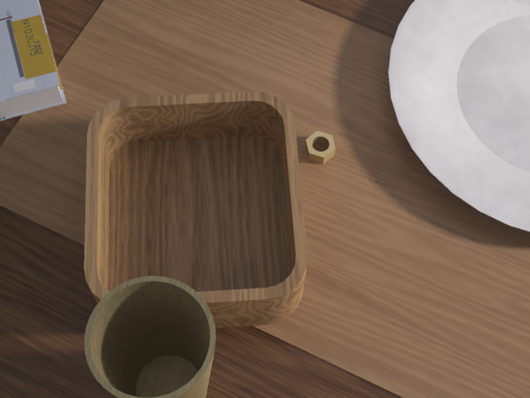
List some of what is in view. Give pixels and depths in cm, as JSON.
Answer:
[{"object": "cup", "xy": [151, 340], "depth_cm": 53.4}]

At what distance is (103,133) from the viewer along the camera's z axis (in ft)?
1.93

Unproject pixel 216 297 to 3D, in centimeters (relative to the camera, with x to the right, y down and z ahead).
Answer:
(-2.9, 5.9, 52.6)

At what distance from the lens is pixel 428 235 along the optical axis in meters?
0.60

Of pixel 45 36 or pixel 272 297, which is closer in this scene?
pixel 272 297

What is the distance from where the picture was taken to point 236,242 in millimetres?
595

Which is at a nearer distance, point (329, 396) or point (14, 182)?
point (329, 396)

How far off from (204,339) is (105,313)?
0.06 m

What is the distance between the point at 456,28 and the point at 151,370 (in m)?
0.34

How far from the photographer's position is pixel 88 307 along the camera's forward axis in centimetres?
57.8

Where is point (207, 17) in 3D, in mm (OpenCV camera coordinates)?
(-45, -141, 679)

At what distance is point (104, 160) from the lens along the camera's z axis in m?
0.60

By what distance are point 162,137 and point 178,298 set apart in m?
0.18

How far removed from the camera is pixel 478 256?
59.6 centimetres

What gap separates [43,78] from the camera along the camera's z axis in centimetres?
62.4

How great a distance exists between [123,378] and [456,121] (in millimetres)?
299

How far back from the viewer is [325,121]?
640 millimetres

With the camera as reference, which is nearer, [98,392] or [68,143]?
[98,392]
